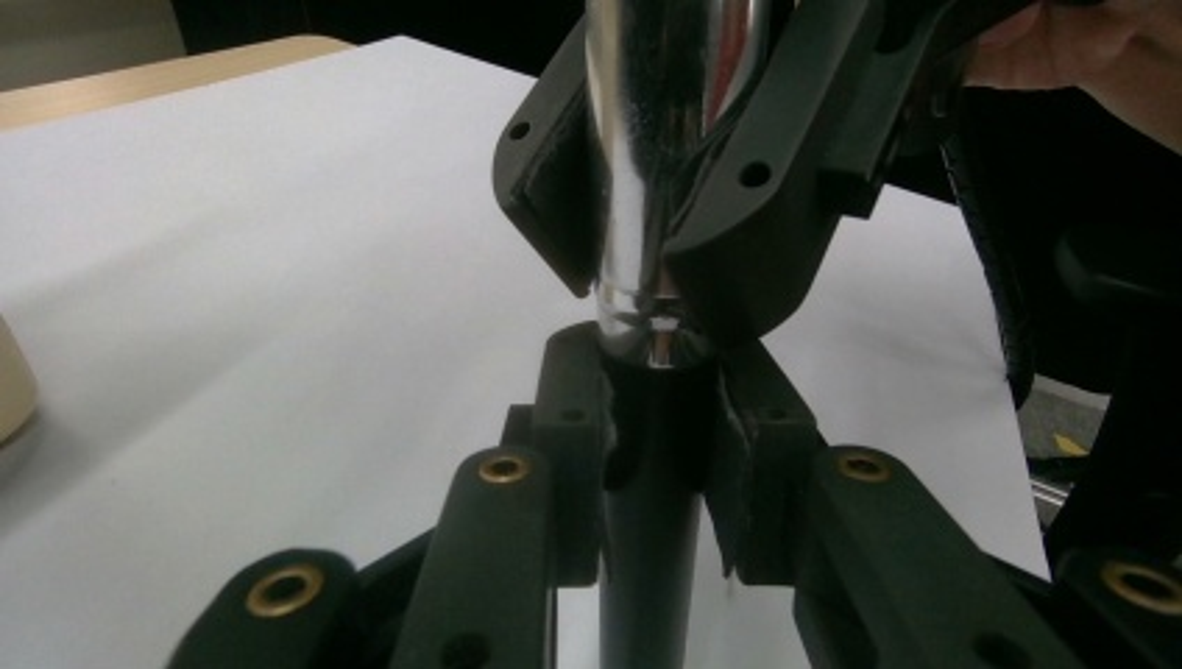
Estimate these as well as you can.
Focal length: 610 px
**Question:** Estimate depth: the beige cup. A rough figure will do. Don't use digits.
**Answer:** seventeen centimetres

